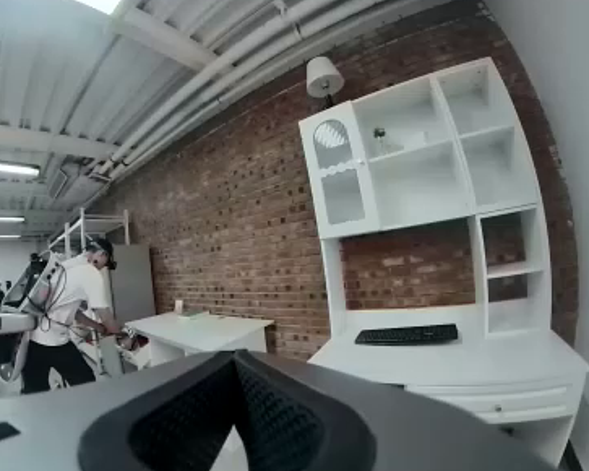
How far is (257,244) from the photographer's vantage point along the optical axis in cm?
183.0

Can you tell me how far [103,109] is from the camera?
195.0cm

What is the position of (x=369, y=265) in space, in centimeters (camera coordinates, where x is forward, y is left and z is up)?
(145.2, -43.7, -17.2)

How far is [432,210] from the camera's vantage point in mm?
1227

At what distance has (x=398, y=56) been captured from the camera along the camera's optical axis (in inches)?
52.42

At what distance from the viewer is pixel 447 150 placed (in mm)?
1080

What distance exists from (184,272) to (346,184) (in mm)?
1815

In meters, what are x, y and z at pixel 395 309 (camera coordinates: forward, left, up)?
(1.375, -0.579, -0.408)

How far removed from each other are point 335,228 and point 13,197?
5815 millimetres

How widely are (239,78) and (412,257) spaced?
1.663 metres

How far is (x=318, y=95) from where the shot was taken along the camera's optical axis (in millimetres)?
1378

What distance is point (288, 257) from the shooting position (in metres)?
1.709

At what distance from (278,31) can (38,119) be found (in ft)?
8.897

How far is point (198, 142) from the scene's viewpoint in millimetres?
2151

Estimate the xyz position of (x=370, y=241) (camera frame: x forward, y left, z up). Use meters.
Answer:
(1.450, -0.442, -0.032)

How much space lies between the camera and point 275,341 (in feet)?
5.731

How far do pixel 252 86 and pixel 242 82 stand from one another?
109 mm

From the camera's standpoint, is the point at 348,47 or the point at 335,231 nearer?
the point at 335,231

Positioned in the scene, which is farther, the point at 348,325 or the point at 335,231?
the point at 348,325

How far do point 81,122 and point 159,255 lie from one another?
1.869 metres
